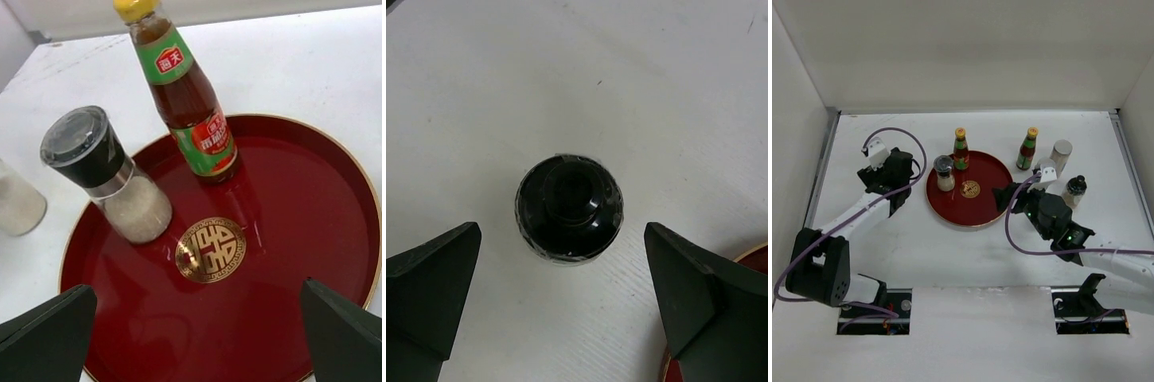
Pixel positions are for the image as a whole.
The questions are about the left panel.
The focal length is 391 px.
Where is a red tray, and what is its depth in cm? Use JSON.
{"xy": [287, 228], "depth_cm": 35.4}
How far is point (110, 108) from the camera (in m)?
0.549
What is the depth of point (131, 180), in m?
0.345
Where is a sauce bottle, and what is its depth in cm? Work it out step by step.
Pixel: (186, 94)
Edge pixels: (152, 97), (203, 72)
Apparent size = sqrt((203 - 152)^2 + (97 - 72)^2) = 57 px
Actual size ≈ 4.6 cm
Distance = focal length * actual size / apparent size = 391 * 4.6 / 57 = 31.6 cm
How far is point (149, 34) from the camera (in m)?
0.279
